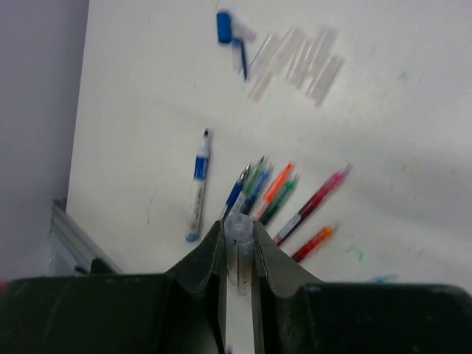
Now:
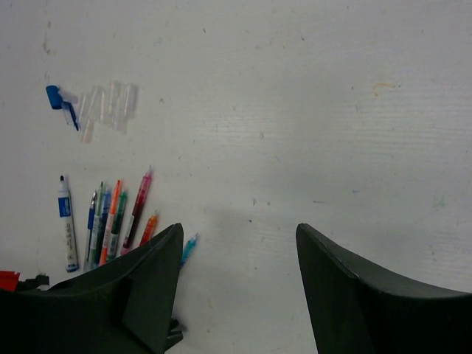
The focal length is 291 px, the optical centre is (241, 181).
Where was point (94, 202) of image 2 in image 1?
[243, 177]
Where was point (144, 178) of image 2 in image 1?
[334, 176]
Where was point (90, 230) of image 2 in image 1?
[228, 207]
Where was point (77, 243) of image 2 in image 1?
[202, 212]
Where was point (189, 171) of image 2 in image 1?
[415, 191]
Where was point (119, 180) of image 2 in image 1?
[291, 164]
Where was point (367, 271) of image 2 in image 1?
on the gripper
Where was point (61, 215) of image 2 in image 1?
[195, 178]
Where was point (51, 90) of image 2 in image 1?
[223, 19]
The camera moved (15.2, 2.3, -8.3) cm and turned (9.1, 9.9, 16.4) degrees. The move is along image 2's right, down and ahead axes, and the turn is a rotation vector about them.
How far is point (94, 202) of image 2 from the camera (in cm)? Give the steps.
Same point in image 1: (243, 177)
Lens distortion: small
Without the rotation = (243, 177) rotated by (-9.1, -9.9, -16.4) degrees = (198, 230)
Disparity in x = 198 - 94 = 104 px
Pixels from centre = 198 - 241 = -43 px
Depth = (focal length * move right - pixels from centre * move ahead) / disparity = (291 * 15.2 - (-43) * (-8.3)) / 104 = (4423.2 - 356.9) / 104 = 4066.3 / 104 = 39.1 cm
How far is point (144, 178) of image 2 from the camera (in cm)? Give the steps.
Same point in image 1: (334, 176)
Lens distortion: small
Without the rotation = (334, 176) rotated by (-9.1, -9.9, -16.4) degrees = (283, 203)
Disparity in x = 283 - 144 = 139 px
Pixels from centre = 283 - 241 = 42 px
Depth = (focal length * move right - pixels from centre * move ahead) / disparity = (291 * 15.2 - 42 * (-8.3)) / 139 = (4423.2 - (-348.6)) / 139 = 4771.8 / 139 = 34.3 cm
